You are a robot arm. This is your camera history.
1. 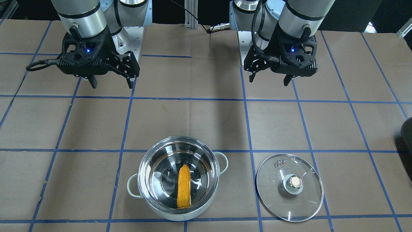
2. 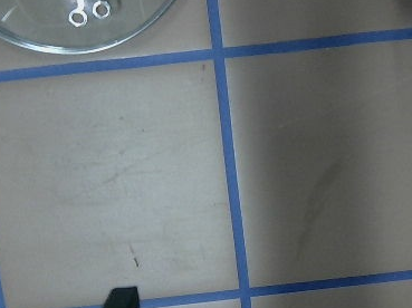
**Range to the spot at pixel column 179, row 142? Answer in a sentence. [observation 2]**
The camera is 48.8 cm from the spot at pixel column 179, row 142.

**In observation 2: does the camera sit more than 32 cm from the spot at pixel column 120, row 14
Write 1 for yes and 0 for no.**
1

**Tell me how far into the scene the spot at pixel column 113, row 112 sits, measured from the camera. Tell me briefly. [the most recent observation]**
48.5 cm from the camera.

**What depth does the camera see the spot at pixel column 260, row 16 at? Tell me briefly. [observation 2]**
45.4 cm.

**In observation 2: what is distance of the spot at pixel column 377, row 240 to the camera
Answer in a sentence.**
The spot at pixel column 377, row 240 sits about 49.9 cm away.

